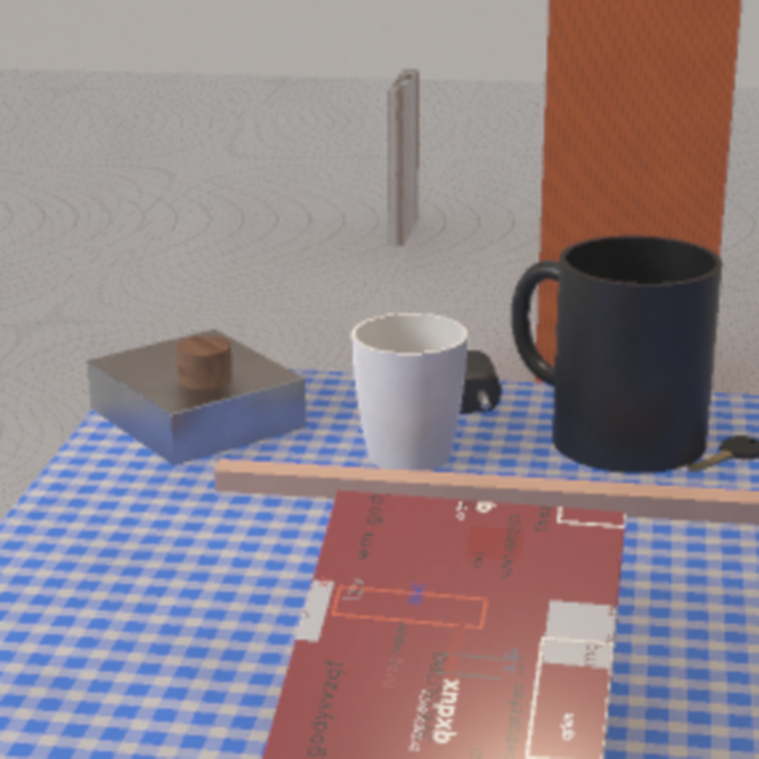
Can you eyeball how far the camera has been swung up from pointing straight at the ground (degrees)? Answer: 68
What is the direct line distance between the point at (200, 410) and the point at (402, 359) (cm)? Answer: 10.9
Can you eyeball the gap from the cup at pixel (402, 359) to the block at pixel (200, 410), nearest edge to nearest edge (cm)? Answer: 3.8
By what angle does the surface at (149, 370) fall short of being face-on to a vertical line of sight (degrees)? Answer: 0
